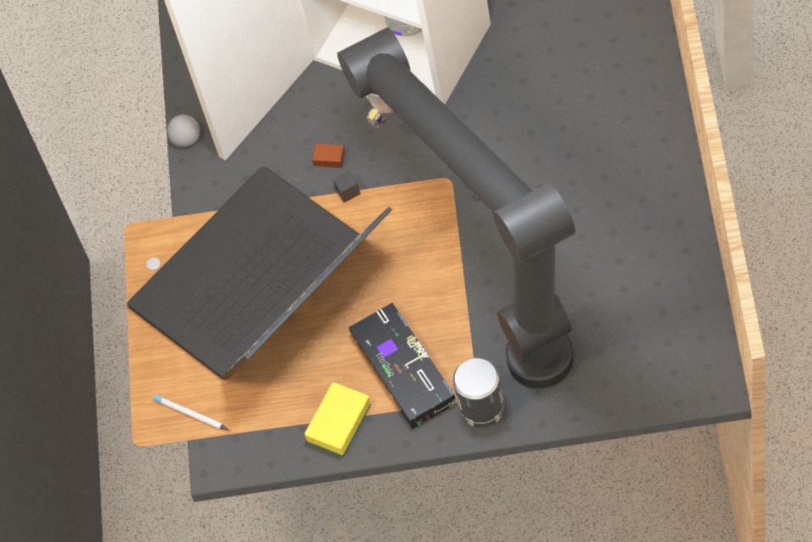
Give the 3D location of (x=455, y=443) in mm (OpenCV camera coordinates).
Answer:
(80, 277, 4025)

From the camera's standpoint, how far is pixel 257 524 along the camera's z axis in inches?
196.78

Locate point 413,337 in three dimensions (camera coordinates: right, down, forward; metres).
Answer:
(0.012, 0.109, 4.093)

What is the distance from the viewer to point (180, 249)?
4.258 m

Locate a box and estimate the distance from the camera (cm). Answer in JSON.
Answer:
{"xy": [403, 366], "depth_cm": 406.9}

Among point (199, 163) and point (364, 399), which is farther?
point (199, 163)

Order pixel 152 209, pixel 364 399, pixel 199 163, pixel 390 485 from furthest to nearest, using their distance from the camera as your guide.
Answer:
pixel 152 209 → pixel 390 485 → pixel 199 163 → pixel 364 399

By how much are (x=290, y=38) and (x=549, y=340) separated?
763mm

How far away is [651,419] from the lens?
4.002m

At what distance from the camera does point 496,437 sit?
13.192ft

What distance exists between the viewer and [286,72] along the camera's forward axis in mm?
4372

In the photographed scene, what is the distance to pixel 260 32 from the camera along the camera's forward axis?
422.7 cm

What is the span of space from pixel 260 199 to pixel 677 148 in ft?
2.359

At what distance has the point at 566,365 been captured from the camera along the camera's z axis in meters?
4.033

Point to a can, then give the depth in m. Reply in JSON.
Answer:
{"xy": [479, 392], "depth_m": 3.940}

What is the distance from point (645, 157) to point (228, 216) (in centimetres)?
71.9

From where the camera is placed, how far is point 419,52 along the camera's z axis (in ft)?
14.435

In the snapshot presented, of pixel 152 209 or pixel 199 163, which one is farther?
pixel 152 209

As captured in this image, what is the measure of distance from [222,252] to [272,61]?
347 mm
